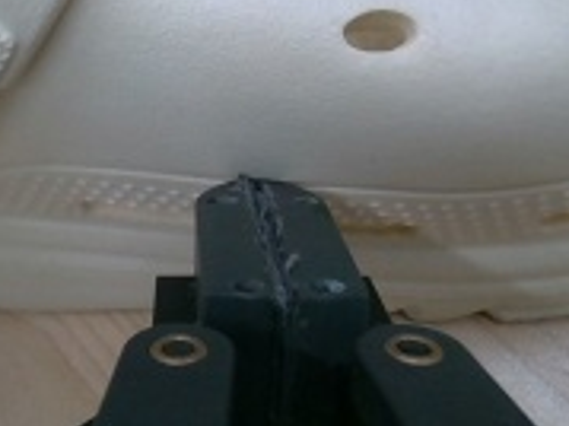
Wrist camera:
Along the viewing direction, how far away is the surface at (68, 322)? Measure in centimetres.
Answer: 14.9 cm
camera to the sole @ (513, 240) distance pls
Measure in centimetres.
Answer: 10.3 cm
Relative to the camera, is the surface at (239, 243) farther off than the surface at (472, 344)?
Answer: no
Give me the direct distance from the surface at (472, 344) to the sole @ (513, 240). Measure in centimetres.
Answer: 2.3 cm
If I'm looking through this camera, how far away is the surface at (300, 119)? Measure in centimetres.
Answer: 9.4 cm
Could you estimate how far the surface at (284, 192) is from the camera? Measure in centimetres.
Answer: 9.8 cm
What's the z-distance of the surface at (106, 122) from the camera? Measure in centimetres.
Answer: 9.3 cm
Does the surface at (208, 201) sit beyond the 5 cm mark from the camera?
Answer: yes
